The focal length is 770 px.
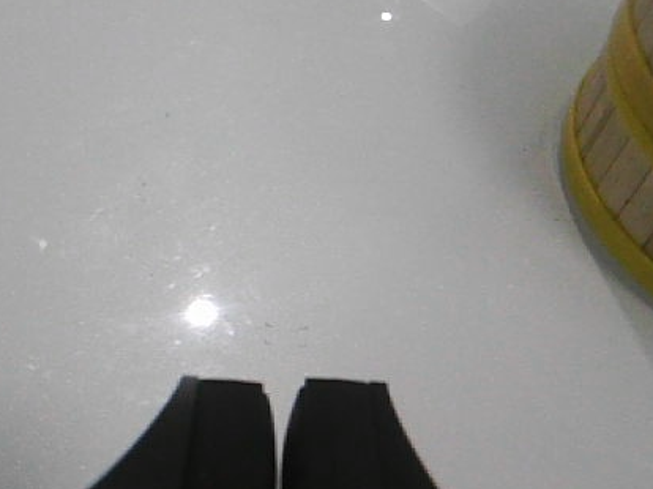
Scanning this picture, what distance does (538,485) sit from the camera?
29.4cm

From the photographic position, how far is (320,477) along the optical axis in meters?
0.090

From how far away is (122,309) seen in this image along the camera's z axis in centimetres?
31.1

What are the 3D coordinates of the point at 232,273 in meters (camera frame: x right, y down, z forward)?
(-0.040, 0.013, 0.331)

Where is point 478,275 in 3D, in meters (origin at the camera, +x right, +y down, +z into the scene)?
(0.068, 0.014, 0.350)

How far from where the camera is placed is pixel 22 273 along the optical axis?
1.034 feet

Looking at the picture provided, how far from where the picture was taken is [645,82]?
33.2 centimetres

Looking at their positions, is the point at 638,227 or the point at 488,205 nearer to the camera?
the point at 638,227

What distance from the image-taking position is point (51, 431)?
0.908ft

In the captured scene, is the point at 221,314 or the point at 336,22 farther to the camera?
the point at 336,22

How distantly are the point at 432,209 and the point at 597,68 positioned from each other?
0.355 feet

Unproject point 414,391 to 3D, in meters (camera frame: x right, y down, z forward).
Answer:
(0.035, 0.059, 0.310)

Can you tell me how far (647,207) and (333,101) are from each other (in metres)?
0.159

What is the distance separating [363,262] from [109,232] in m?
0.113

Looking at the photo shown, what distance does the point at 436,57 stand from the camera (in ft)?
1.439

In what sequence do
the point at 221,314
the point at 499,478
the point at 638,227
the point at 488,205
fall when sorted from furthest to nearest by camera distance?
the point at 488,205
the point at 638,227
the point at 221,314
the point at 499,478

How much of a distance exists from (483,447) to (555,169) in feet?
0.529

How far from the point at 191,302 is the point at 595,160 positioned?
0.650 ft

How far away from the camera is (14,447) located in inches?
10.68

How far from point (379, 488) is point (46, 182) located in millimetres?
295

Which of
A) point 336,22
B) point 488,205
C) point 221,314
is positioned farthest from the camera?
point 336,22

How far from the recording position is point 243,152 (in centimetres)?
37.5

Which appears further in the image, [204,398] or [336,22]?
[336,22]
